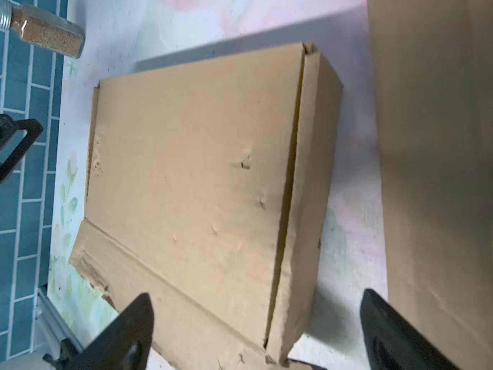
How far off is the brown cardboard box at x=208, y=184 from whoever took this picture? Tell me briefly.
About 0.168 m.
